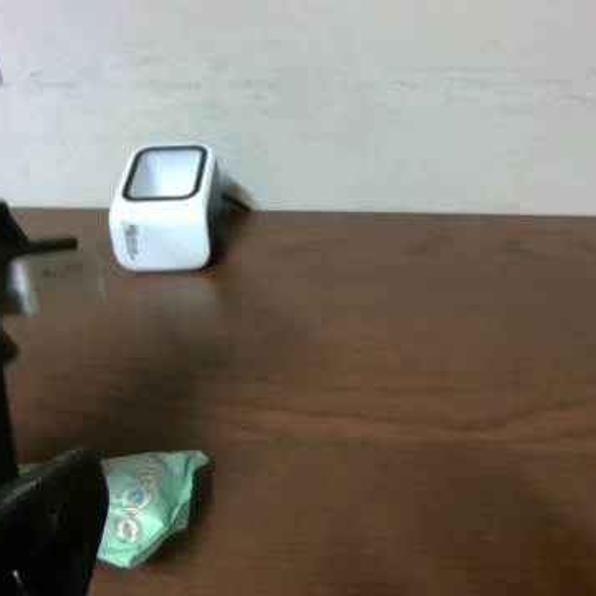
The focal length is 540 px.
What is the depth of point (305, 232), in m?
0.568
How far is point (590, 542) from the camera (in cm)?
25.9
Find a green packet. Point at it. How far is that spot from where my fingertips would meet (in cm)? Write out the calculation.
Where the fingertips would meet: pixel (368, 493), depth ~ 9.5 cm
Green packet: pixel (151, 477), depth ~ 25.6 cm
Forward = object depth - fingertip depth = 25.6 - 9.5 = 16.1 cm
Right of the fingertips ~ -10.4 cm
Down from the fingertips ~ 5.2 cm
Total distance = sqrt(forward**2 + right**2 + down**2) = sqrt(16.1**2 + (-10.4)**2 + 5.2**2) = 19.9 cm
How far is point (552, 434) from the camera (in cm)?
32.0
